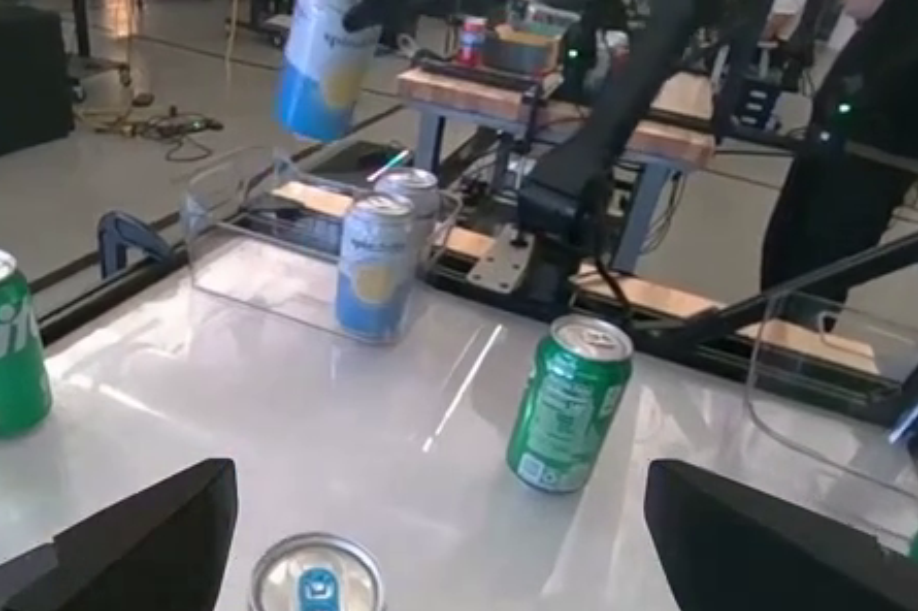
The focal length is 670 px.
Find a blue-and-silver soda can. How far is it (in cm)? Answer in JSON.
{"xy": [329, 52], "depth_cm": 48.3}
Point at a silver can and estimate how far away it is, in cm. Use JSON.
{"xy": [411, 182], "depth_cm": 64.1}
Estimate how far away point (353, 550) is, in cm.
26.6
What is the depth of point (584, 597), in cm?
42.5
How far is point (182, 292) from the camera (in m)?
0.677
